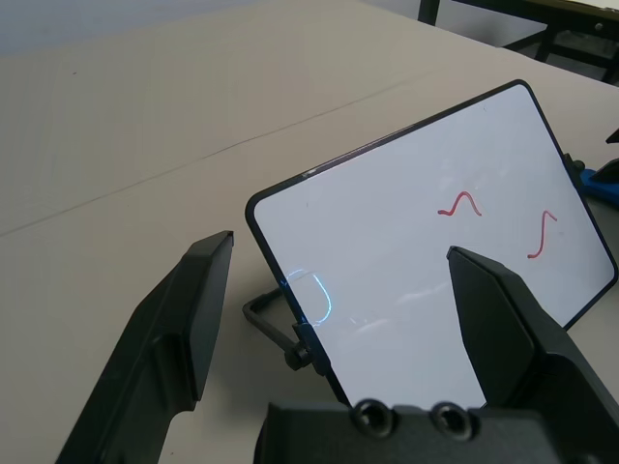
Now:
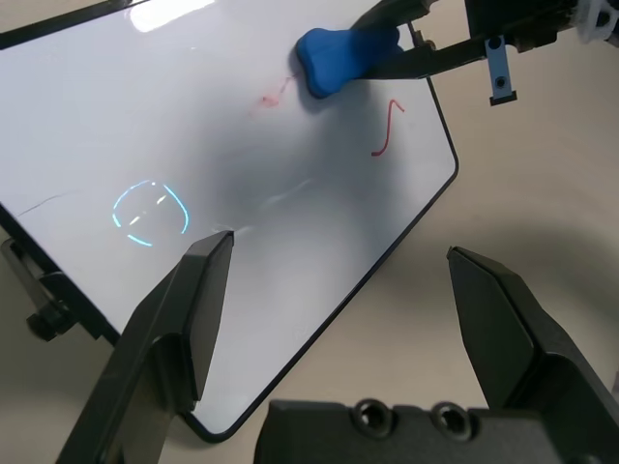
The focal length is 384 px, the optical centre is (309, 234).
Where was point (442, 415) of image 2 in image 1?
on the gripper
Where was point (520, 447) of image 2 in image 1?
on the gripper
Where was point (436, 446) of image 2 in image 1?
on the gripper
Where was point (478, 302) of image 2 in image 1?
on the gripper
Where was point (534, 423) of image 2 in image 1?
on the gripper
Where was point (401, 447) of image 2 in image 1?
on the gripper
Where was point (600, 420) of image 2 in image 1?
on the gripper
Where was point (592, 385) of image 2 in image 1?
on the gripper
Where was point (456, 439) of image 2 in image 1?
on the gripper
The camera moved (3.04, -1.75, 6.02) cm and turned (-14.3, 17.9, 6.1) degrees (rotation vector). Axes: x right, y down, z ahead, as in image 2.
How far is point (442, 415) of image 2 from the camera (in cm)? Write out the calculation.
Same point in image 1: it moves with the camera, so can't triangulate
Depth by eye ≈ 6.0 cm
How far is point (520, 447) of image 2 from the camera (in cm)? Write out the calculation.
Same point in image 1: it moves with the camera, so can't triangulate
Depth by eye ≈ 5.6 cm
